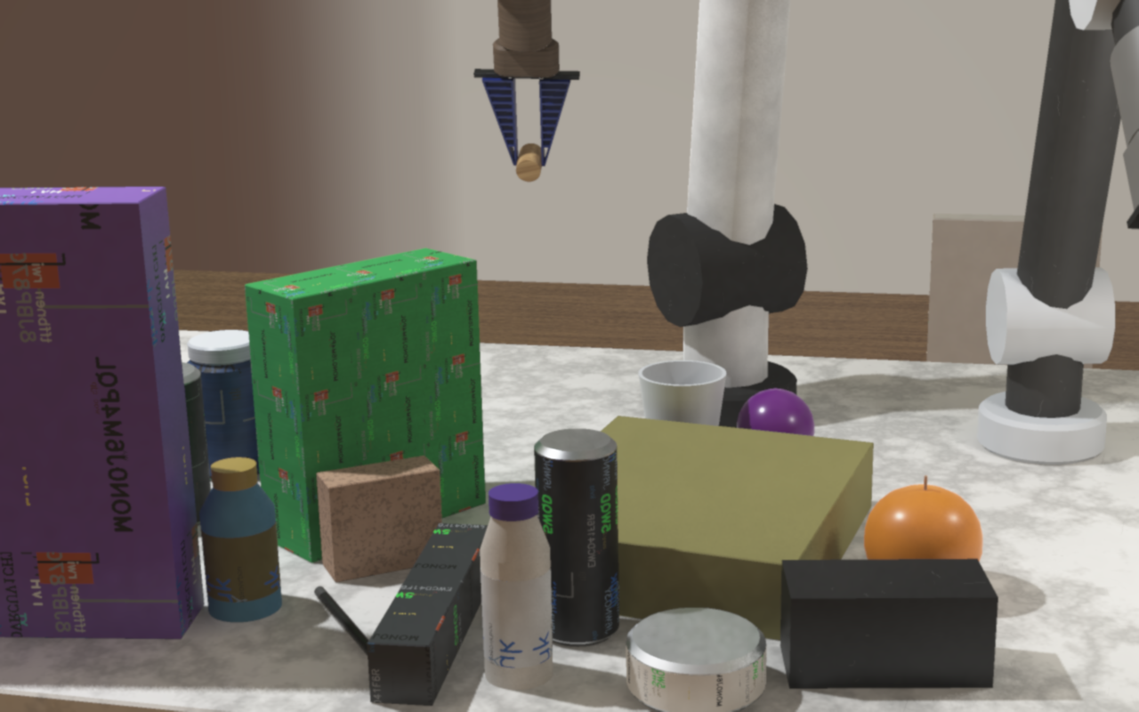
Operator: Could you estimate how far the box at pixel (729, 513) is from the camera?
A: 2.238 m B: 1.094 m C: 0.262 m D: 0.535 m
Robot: B: 1.094 m
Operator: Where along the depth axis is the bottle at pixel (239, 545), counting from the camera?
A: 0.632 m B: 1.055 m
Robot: B: 1.055 m
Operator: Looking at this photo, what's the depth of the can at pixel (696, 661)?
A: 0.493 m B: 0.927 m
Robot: B: 0.927 m
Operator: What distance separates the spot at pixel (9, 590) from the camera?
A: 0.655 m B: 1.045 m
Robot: B: 1.045 m
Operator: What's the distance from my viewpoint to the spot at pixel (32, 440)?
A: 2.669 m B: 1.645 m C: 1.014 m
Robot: C: 1.014 m
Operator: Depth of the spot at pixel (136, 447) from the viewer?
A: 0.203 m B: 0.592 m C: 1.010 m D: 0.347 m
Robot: C: 1.010 m
